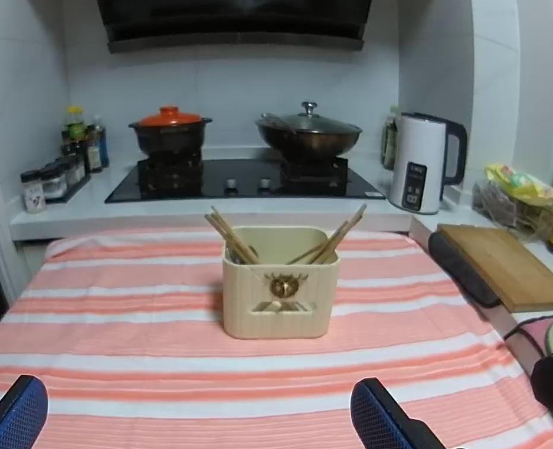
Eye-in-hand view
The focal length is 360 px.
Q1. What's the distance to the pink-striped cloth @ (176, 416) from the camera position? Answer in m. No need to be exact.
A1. ~0.37 m

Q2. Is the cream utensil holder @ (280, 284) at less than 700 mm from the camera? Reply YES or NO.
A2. YES

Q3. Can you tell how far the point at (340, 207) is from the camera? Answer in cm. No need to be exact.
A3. ~89 cm

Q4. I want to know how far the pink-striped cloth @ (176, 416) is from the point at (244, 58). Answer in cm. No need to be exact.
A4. ~120 cm

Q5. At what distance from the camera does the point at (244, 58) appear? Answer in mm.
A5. ~1240 mm

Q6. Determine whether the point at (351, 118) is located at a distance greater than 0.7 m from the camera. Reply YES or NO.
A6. YES

